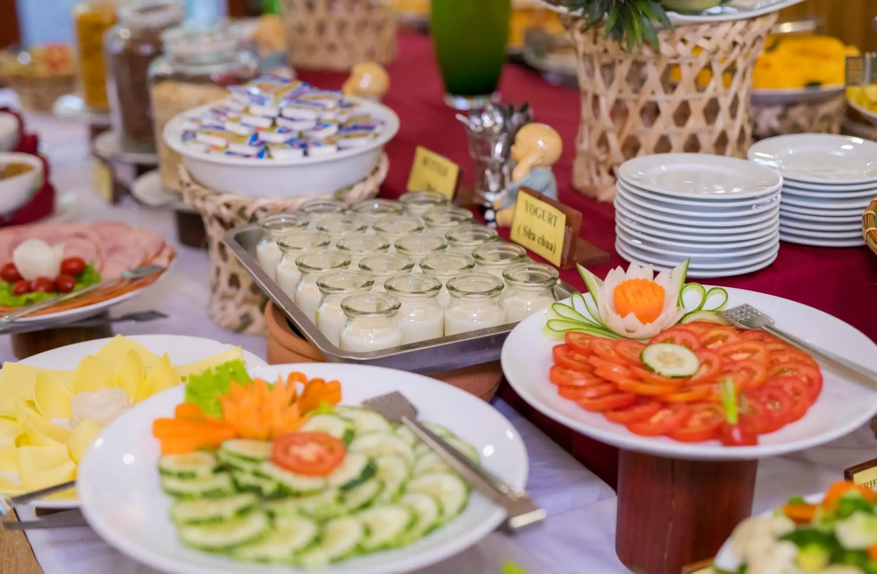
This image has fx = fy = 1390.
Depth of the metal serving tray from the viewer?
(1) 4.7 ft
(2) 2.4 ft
1
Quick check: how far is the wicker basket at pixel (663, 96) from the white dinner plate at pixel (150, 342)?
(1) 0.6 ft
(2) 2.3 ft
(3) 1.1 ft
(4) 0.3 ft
2
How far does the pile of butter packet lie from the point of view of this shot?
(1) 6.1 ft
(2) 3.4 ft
1
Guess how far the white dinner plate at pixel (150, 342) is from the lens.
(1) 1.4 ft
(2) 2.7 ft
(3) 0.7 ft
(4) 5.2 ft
4
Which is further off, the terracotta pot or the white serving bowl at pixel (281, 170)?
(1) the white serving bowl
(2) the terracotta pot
1
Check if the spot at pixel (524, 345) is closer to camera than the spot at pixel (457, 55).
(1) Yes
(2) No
1
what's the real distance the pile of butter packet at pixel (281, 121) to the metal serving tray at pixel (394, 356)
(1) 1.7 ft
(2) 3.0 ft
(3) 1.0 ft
1
